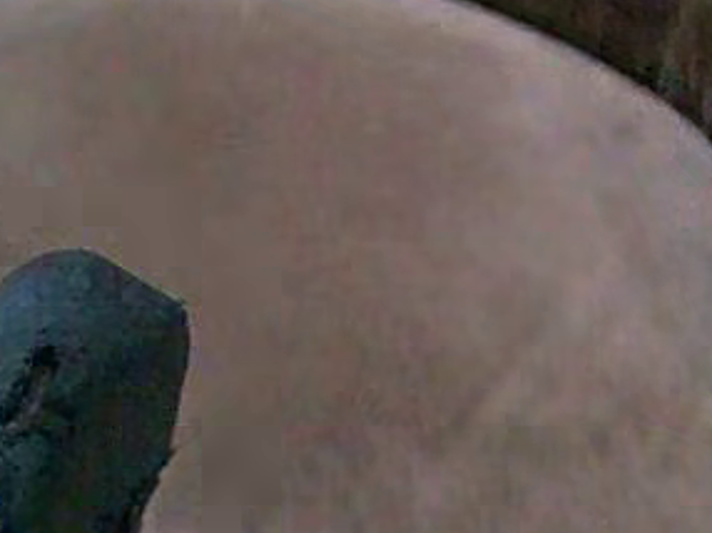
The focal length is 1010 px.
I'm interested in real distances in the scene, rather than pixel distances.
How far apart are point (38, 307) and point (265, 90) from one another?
1.477 feet

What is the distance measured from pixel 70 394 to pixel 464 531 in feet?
0.940

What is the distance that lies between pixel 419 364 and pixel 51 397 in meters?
0.321

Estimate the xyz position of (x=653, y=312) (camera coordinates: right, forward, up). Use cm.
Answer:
(13.1, 43.5, -2.0)

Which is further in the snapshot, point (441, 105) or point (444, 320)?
point (441, 105)

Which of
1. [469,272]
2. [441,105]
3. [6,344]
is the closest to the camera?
[6,344]

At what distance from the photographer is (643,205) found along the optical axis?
50.0cm

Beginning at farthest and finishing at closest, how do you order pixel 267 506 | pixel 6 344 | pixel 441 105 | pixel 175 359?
pixel 441 105, pixel 267 506, pixel 175 359, pixel 6 344

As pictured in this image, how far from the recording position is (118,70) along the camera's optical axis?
523 millimetres

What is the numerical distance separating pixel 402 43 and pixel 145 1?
0.154 m

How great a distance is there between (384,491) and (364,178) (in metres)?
0.174

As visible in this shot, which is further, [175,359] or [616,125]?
[616,125]

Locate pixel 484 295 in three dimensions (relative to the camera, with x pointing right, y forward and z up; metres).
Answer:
(0.055, 0.426, -0.012)

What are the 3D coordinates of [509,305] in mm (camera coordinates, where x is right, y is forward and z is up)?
(65, 423, -16)

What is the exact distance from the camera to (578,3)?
64.9cm

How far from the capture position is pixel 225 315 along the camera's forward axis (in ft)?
1.317

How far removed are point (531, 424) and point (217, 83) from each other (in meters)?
0.254

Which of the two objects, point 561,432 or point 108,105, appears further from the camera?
point 108,105

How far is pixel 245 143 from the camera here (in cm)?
48.6

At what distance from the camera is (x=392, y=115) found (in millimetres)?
529

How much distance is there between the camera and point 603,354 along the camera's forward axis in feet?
1.343

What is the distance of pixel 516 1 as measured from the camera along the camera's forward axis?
680mm

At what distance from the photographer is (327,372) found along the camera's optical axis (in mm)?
385
